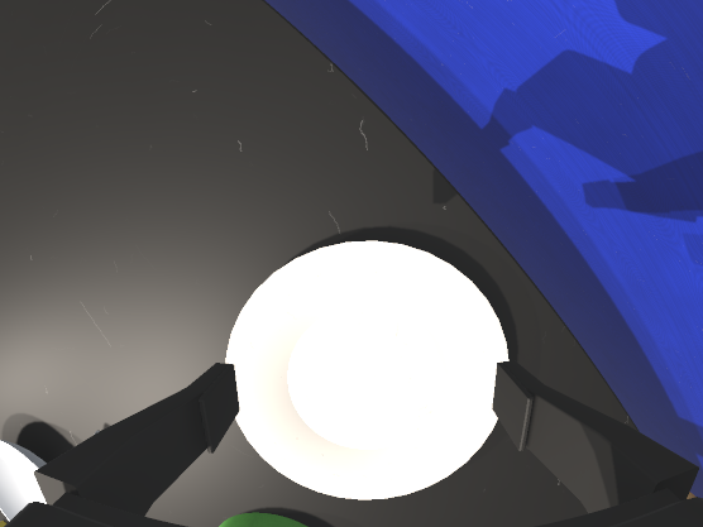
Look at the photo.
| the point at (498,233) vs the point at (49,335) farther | The point at (498,233). |
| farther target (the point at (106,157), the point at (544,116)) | The point at (106,157). |
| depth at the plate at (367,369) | 27 centimetres. |
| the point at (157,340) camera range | 27 centimetres. |
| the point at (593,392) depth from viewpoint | 27 centimetres. |
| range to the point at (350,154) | 26 centimetres. |
